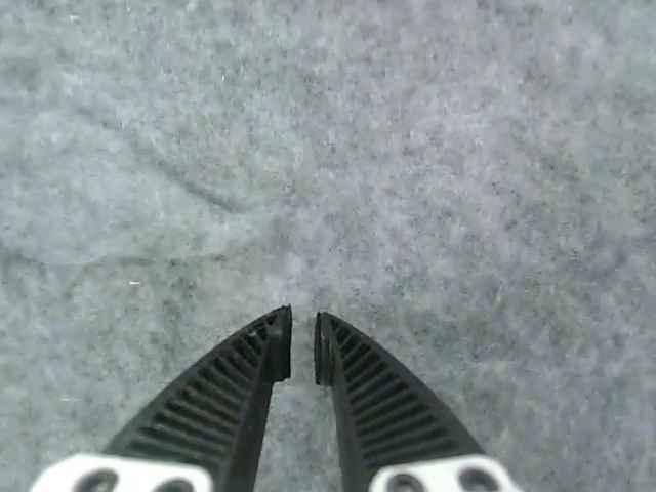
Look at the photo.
### What's the distance from my viewpoint to the point at (x=368, y=194)? [cm] Roughly is fine.
Its depth is about 17 cm.

### From where this photo was taken, how far away is the point at (x=34, y=375)? [cm] Roughly is fine.
I'd estimate 16 cm.

### What's the depth to the point at (x=340, y=172)? [cm] Roughly is fine.
17 cm, roughly.

### Estimate the camera's range to the point at (x=491, y=290). [cm] Roughly is fine.
Maybe 17 cm.

### Quick sanity check: the point at (x=306, y=151) more than 10 cm out from the camera? (Y/N)
Y.

### please estimate depth for the point at (x=368, y=150)
[cm] Roughly is fine.
About 17 cm.

